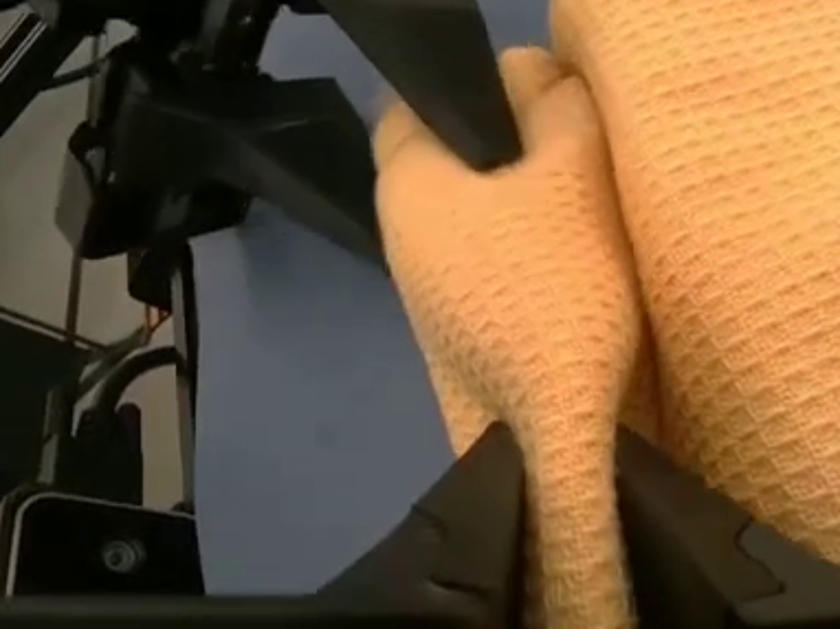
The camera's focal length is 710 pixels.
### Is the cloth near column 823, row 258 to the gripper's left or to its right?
The cloth near column 823, row 258 is positioned to the gripper's right.

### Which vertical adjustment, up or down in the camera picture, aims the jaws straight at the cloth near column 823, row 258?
Pointing the TCP at the cloth near column 823, row 258 means moving it in the image up.

